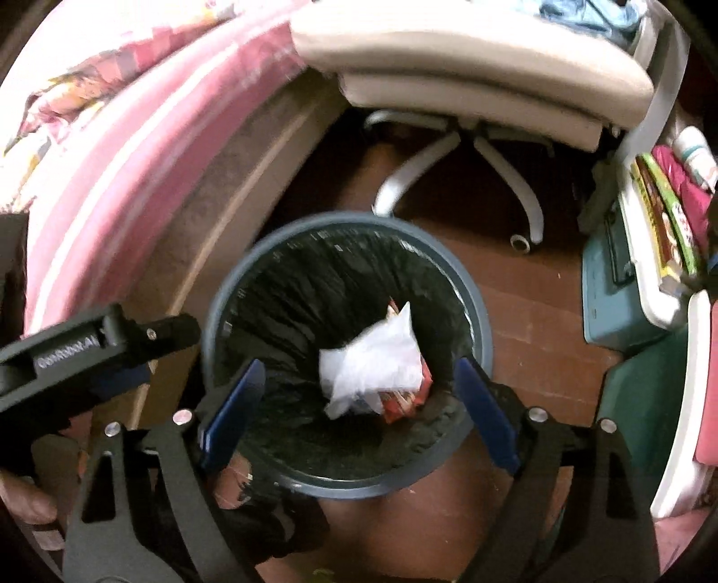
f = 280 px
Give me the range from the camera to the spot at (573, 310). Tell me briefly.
484 millimeters from the camera.
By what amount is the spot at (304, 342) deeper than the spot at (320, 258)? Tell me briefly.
Around 78 millimeters deeper.
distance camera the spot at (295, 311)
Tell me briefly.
I'd say 367 millimeters.
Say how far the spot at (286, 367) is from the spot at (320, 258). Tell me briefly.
I get 160 millimeters.
